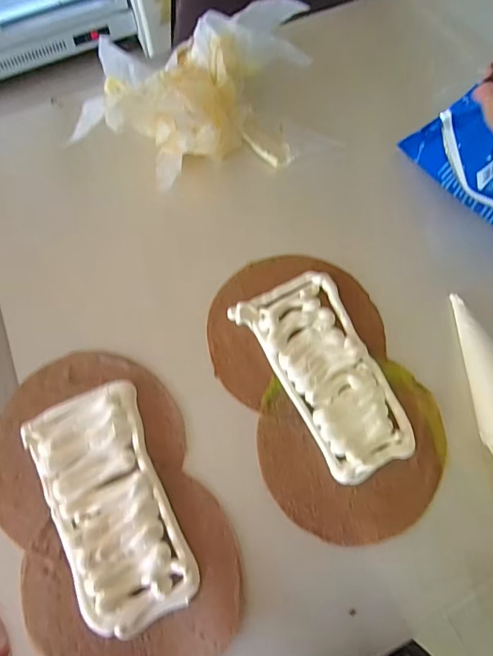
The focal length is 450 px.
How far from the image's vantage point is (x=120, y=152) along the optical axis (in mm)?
610

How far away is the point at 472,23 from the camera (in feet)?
2.329

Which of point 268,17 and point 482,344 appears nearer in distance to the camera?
point 482,344

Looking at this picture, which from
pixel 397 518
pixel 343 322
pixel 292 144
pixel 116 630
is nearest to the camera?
pixel 116 630

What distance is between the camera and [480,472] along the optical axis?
1.576 feet

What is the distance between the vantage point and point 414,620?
42.8 centimetres

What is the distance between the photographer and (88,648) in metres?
0.419

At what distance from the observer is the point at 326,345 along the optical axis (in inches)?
20.27

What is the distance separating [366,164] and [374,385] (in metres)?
0.303

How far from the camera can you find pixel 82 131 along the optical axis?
0.552 m

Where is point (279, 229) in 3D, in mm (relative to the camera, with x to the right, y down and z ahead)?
(48, -140, 630)

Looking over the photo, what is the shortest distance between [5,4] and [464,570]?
222.7 centimetres

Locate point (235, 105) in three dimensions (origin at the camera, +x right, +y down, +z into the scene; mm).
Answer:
(-15, -295, 593)

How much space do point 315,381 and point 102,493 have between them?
0.833 feet

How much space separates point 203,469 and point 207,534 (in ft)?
0.208

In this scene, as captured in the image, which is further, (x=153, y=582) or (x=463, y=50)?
(x=463, y=50)

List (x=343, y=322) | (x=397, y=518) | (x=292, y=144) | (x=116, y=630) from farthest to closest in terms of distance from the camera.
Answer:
(x=292, y=144)
(x=343, y=322)
(x=397, y=518)
(x=116, y=630)

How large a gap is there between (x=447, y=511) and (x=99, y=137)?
24.57 inches

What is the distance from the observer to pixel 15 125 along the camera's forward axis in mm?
658

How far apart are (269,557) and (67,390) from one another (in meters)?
0.285

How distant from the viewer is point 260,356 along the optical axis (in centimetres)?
51.7

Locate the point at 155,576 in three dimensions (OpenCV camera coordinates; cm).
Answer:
(-8.8, 24.1, 42.9)

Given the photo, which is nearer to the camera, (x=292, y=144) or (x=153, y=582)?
(x=153, y=582)
